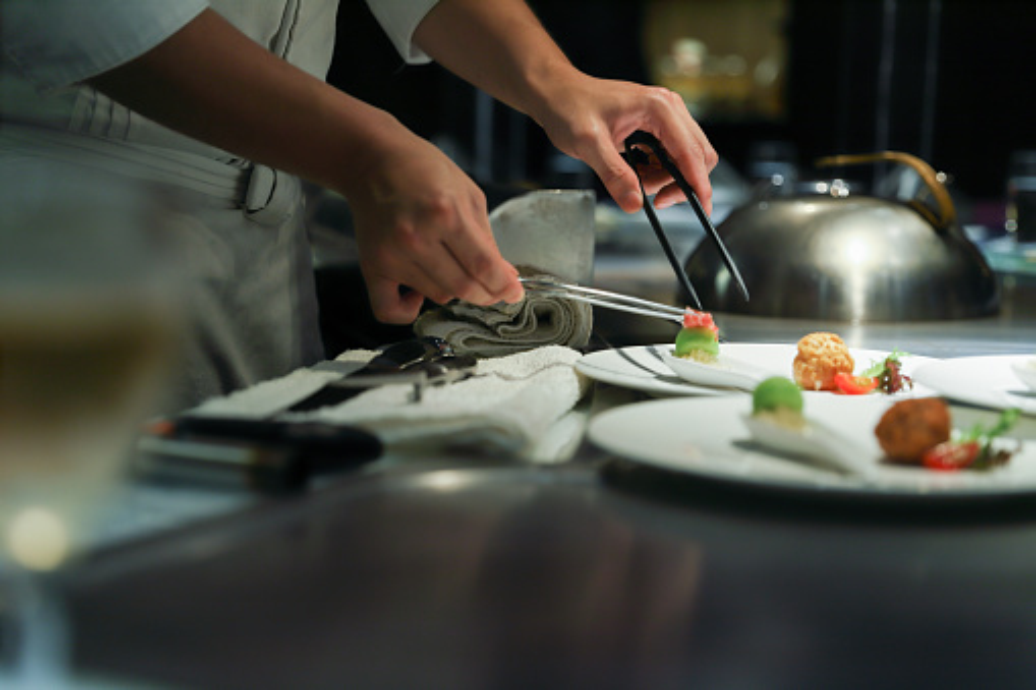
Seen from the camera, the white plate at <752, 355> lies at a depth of 110.4 cm.
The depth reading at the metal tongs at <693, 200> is 123.5 cm.
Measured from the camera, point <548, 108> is 129.6 cm away.
